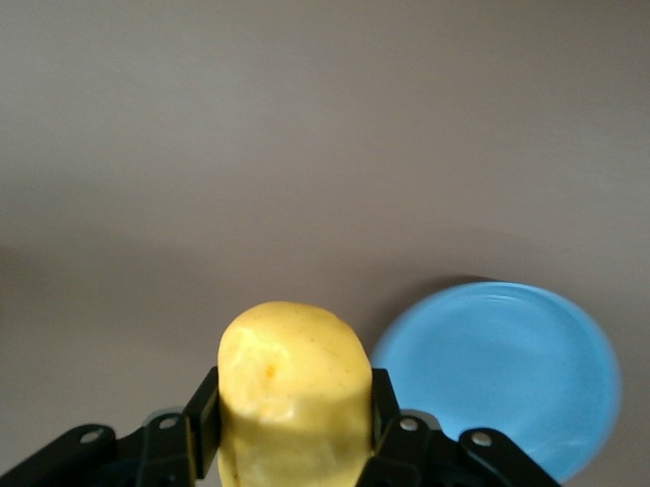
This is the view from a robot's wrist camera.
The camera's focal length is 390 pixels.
Query: What's the camera depth reading for the point at (60, 21)? Give it in cm.
Result: 33.8 centimetres
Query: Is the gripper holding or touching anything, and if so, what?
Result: It is holding a smooth, yellow object that looks like a potato.
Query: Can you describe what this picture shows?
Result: A black gripper has a yellow, potato-like object between its fingers, with a round blue plate nearby on a plain greyish surface.
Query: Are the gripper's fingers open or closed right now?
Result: The fingers are partly open, closed around an object that keeps them apart.
Query: Does the gap between the lens and the potato at (295, 391) exceed 5 centimetres? Reply YES or NO.
Result: YES
